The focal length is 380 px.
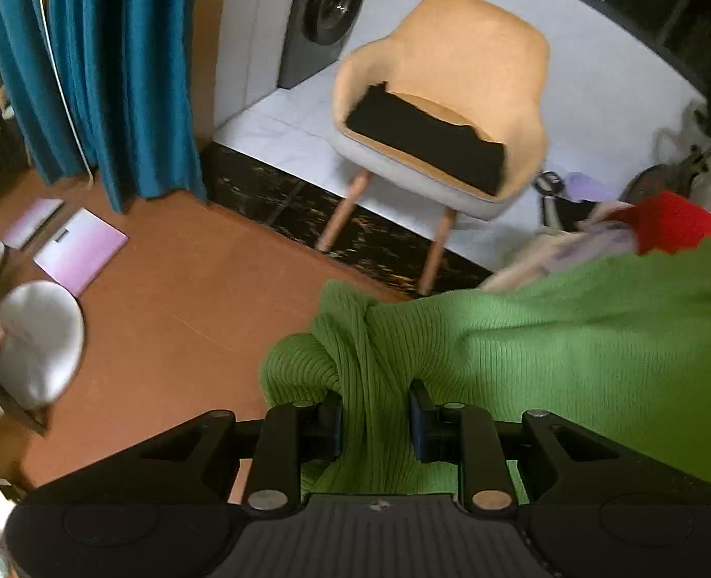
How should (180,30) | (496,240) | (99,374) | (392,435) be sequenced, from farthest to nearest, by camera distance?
(496,240)
(99,374)
(180,30)
(392,435)

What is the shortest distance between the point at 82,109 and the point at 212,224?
607 millimetres

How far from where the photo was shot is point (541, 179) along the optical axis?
166.9cm

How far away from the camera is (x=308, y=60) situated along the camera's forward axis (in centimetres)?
164.8

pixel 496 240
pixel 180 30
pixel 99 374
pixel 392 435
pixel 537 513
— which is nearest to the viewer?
pixel 537 513

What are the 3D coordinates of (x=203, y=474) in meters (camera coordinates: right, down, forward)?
(-0.031, 0.037, 0.067)

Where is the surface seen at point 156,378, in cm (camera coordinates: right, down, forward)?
(-51.8, 22.6, 89.5)

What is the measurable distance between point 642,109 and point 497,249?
1237mm

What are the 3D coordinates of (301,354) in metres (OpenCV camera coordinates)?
(-0.020, 0.024, 0.142)

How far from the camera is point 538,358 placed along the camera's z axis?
0.162 meters

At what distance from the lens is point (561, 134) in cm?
178.8

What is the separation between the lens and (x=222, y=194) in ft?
4.164

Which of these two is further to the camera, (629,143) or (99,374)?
(629,143)

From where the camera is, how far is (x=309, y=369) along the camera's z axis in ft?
0.455

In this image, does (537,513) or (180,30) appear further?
(180,30)

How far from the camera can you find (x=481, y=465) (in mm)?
71

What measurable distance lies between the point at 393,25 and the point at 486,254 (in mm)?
1387

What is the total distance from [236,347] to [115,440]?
420 mm

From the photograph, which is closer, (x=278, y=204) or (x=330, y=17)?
(x=278, y=204)

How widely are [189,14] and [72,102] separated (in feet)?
1.701

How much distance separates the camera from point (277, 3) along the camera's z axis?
3.972ft

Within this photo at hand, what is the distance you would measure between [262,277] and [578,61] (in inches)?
71.60

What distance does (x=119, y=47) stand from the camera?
77.8cm
